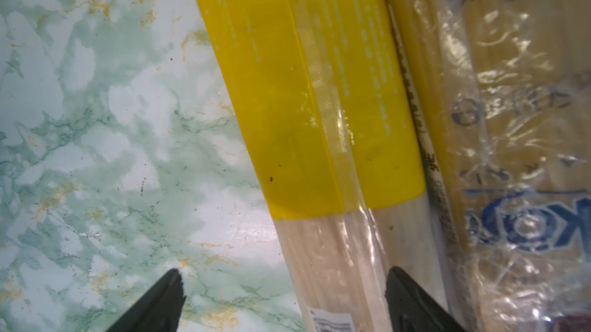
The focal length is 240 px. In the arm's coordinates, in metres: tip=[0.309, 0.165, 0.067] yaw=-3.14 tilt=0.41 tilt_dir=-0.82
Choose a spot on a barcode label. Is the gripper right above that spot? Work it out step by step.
Barcode label: at (334, 328)
Going straight down, the gripper lands at: (293, 244)
Gap right in the image ≈ 0.021 m
Gap up in the image ≈ -0.038 m
Image right, in the arm's axes = (cos(yaw), sin(yaw)) = (cos(-3.14), sin(-3.14)) = (-1.000, -0.002)
Image up, in the arm's axes = (-sin(yaw), cos(yaw)) = (0.002, -1.000)
Move = gap right × image right + gap up × image up = 0.021 × (-1.000, -0.002) + (-0.038) × (0.002, -1.000) = (-0.021, 0.038) m
Goal = tip + move = (0.309, 0.165) + (-0.021, 0.038) = (0.288, 0.203) m
Length of the move = √((-0.021)² + 0.038²) = 0.043 m
Lined up (within 0.02 m)? 0.043 ≥ 0.02, so no
